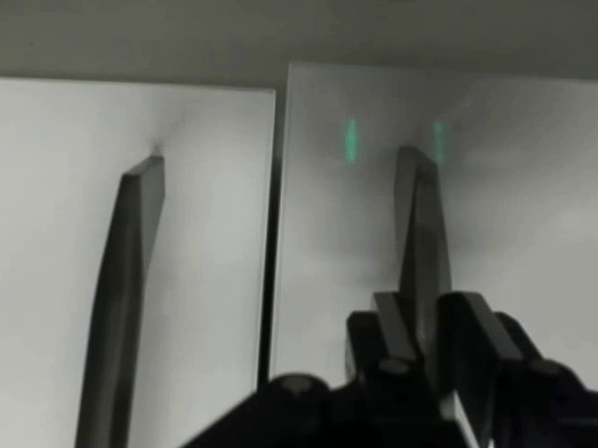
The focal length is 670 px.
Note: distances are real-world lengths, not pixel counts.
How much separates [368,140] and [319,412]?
0.13 m

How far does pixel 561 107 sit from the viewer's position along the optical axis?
8.99 inches

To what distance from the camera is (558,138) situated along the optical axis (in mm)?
228

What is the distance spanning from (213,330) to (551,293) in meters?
0.11

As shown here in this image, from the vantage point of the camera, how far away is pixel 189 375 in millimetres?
223

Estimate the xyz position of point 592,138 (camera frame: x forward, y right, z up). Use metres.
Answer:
(0.228, 0.100, 0.029)

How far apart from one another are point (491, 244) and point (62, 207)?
0.15 metres

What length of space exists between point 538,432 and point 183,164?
0.16 metres

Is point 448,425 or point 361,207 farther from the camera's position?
point 361,207

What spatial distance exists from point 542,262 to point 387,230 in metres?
0.05

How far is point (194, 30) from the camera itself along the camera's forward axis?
2.157ft

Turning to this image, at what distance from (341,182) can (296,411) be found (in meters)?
0.12

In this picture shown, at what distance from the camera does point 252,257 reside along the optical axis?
0.758 ft

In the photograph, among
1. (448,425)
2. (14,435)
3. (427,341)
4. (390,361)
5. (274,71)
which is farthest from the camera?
(274,71)

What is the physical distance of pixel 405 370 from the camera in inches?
4.92

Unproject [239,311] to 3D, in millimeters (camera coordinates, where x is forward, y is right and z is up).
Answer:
(228, -20, -30)

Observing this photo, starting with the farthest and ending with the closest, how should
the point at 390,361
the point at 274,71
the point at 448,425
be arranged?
the point at 274,71 > the point at 390,361 > the point at 448,425

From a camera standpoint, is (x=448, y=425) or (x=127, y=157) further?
(x=127, y=157)

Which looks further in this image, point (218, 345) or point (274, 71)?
point (274, 71)

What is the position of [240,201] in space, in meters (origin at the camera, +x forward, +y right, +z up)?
(0.234, -0.021, 0.008)

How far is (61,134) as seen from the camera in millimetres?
236

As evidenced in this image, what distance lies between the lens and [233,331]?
8.92 inches

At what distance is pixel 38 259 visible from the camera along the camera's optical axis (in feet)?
0.75
